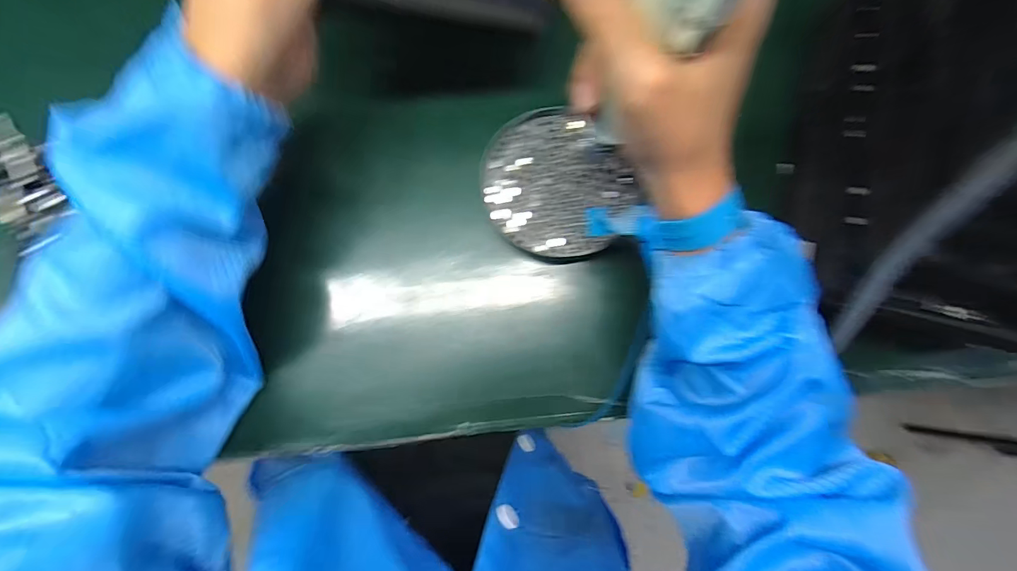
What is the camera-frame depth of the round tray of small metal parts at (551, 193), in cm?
32.4
